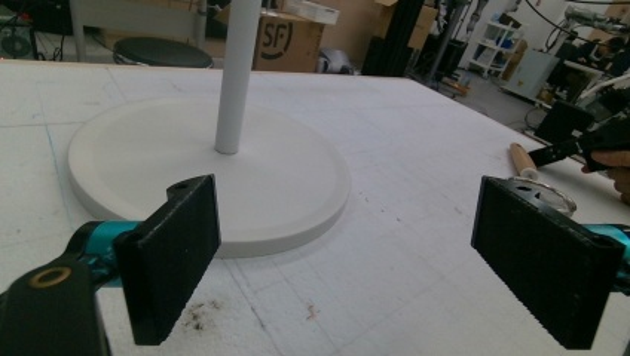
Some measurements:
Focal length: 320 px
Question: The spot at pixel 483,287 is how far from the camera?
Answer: 22.8 centimetres from the camera.

